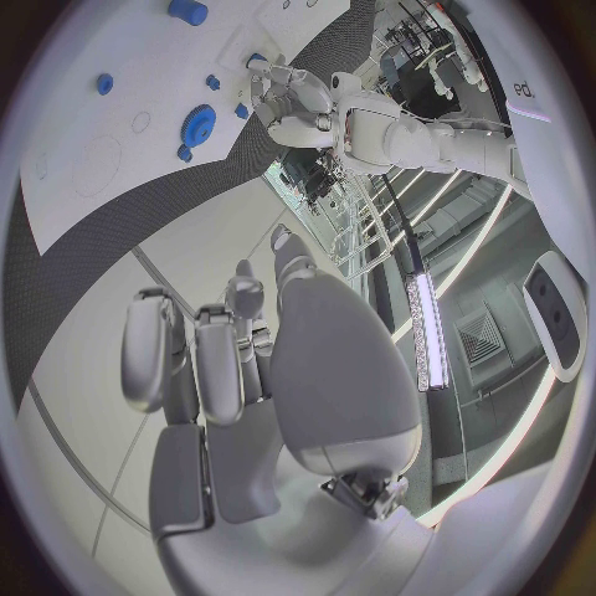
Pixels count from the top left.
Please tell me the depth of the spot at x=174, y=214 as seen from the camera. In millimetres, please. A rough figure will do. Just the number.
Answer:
341
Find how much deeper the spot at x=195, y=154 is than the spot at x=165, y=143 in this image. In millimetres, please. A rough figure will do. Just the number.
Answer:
85
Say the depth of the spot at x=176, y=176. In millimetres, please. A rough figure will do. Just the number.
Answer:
254
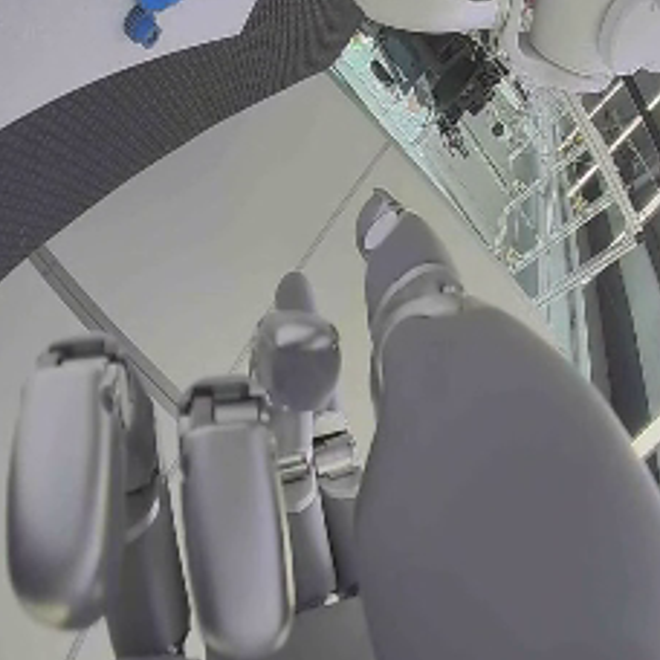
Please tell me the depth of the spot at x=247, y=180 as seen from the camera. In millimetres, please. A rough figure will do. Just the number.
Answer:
1108
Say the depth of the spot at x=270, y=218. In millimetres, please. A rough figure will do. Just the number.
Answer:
1147
